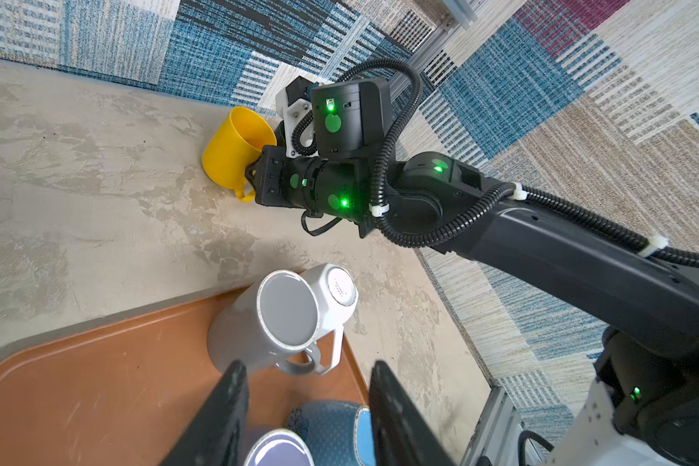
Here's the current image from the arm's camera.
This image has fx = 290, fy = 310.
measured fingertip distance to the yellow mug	365 millimeters
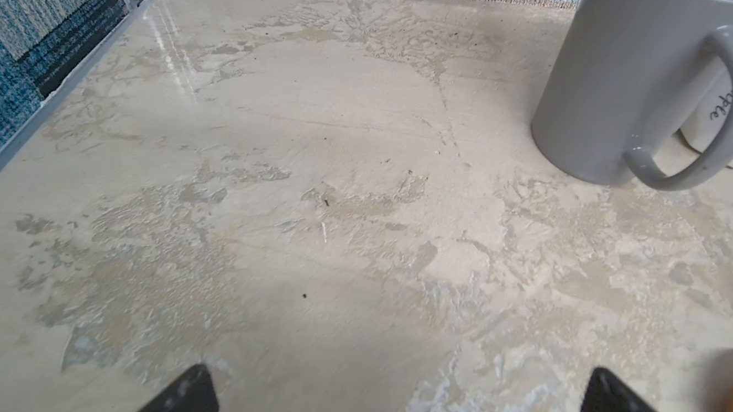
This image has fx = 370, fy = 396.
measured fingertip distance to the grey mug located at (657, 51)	176 millimeters
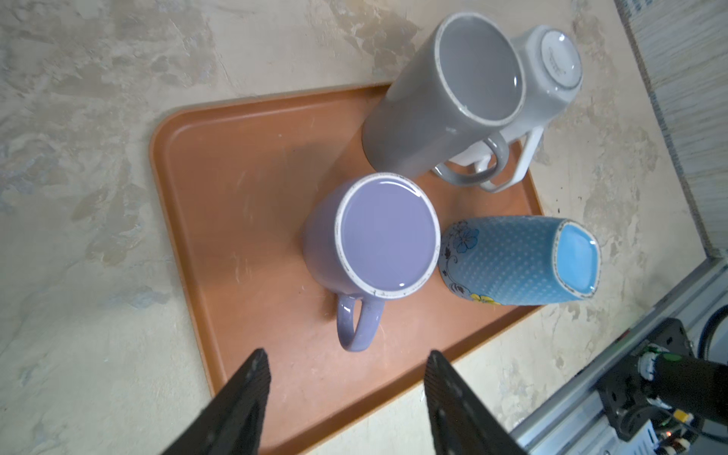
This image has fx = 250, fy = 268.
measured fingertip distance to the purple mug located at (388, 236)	83 millimeters
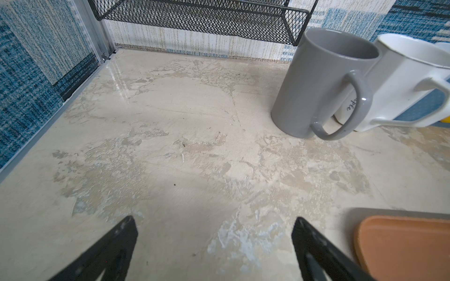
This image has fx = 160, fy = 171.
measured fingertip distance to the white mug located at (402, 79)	257 millimeters
